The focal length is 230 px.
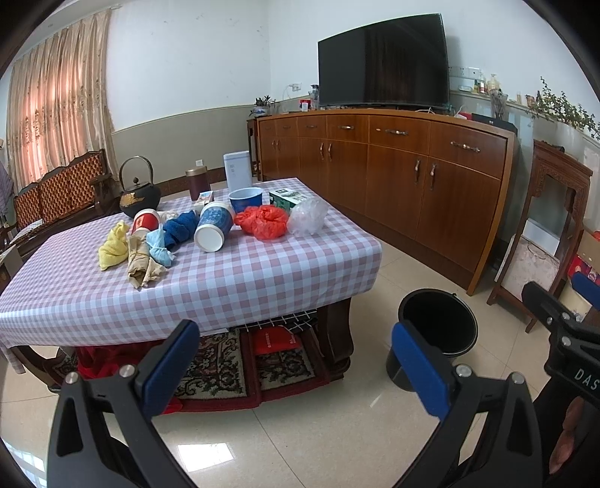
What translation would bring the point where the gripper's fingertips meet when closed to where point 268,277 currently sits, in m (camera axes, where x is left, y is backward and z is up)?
(0.037, -0.213, 0.002)

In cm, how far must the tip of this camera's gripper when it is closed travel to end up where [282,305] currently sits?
24.8

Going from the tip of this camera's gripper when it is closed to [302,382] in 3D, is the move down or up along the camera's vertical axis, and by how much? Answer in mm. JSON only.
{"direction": "down", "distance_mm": 289}

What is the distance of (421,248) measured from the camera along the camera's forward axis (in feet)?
3.540

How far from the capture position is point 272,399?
19.46 inches

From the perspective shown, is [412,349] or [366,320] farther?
[366,320]

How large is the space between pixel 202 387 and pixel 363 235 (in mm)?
536

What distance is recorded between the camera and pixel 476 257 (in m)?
0.796

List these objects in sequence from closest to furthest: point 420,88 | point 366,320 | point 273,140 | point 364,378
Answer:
point 364,378 → point 366,320 → point 420,88 → point 273,140

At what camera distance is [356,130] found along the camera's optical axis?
117.0 centimetres

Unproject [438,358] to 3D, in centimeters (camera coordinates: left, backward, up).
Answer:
(-5.9, -7.3, -4.2)

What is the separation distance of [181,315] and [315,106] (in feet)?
6.964

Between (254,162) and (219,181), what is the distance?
0.511 meters

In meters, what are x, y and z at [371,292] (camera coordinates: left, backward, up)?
(-0.336, -0.939, -0.160)

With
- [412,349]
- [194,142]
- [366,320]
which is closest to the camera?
[412,349]

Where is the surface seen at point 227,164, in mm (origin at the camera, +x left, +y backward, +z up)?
(206, -656, 285)

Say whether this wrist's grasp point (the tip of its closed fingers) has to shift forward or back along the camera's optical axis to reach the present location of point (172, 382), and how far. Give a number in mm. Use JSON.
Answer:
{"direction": "back", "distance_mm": 54}

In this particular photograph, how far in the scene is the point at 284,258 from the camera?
0.357m

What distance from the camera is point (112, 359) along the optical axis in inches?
17.63

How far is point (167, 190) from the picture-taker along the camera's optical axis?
2457 millimetres

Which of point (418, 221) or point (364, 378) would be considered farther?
point (418, 221)

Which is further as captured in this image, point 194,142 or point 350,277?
point 194,142

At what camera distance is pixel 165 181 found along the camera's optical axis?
2.391 meters

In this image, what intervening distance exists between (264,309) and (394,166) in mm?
1058

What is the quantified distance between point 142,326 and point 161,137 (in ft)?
8.814

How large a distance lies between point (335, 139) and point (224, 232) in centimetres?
126.5

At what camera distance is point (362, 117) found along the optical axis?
109.3 centimetres
